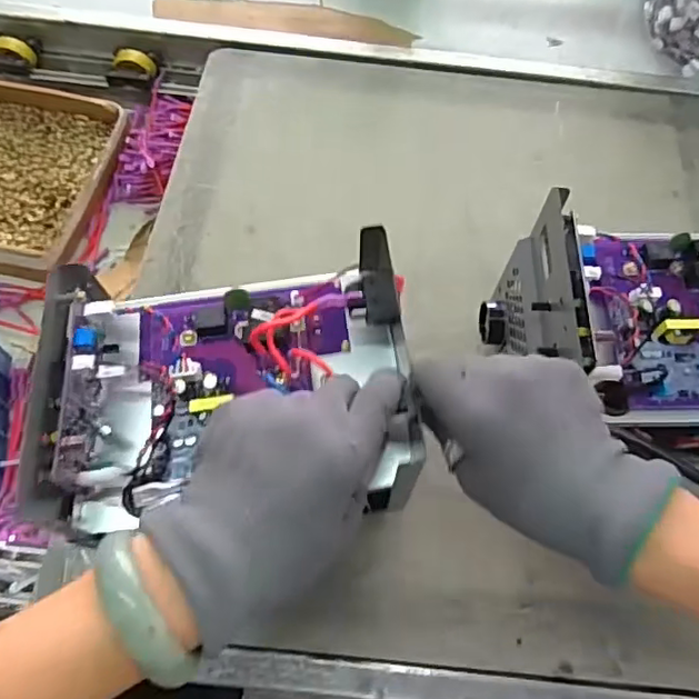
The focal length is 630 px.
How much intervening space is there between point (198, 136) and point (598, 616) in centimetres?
57.7

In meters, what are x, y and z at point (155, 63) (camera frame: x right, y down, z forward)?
(-0.233, -0.349, 0.732)

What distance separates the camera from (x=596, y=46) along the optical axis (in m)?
0.712

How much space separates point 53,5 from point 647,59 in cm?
71.4

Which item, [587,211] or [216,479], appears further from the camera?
[587,211]

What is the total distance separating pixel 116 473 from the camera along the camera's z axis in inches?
14.89

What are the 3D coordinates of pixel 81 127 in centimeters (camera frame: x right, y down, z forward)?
(-31.0, -26.5, 72.5)

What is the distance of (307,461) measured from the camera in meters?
0.301

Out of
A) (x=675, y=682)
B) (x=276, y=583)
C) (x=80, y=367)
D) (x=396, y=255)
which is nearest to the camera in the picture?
(x=276, y=583)

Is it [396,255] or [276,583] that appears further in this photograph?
[396,255]

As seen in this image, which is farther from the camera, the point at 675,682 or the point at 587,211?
the point at 587,211

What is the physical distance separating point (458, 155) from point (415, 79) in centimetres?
11.8

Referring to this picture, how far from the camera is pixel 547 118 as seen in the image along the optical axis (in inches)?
26.43

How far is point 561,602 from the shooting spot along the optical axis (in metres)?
0.496

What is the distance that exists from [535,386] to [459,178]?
36.9 centimetres

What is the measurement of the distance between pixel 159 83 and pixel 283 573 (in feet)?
2.072

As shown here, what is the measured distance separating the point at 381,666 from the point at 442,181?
0.428 m

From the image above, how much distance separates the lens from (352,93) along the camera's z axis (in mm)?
667

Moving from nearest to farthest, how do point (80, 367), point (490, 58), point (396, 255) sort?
point (80, 367), point (396, 255), point (490, 58)

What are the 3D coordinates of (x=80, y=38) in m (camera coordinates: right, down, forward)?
(-0.325, -0.384, 0.741)

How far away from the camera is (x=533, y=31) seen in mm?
719

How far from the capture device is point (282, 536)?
29.4 centimetres

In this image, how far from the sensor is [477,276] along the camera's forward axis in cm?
58.7
